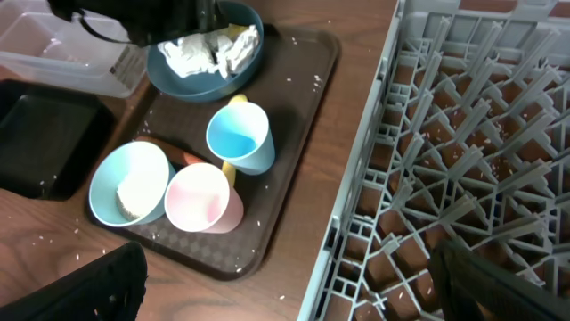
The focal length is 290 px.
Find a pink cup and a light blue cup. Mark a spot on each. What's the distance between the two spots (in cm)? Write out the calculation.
Pink cup: pixel (202, 201), depth ~ 37.8 cm
Light blue cup: pixel (137, 159), depth ~ 42.3 cm
Offset in the image plane ~ 12.1 cm
Depth offset = 42.3 - 37.8 = 4.5 cm
Distance = sqrt(offset in the image plane**2 + depth offset**2) = sqrt(12.1**2 + 4.5**2) = 12.9 cm
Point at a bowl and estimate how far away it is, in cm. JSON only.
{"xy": [205, 93], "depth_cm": 43.1}
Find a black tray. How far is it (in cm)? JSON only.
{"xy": [224, 255], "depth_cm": 37.0}
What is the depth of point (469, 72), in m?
0.388
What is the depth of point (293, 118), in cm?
42.9
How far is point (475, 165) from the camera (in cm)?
34.3
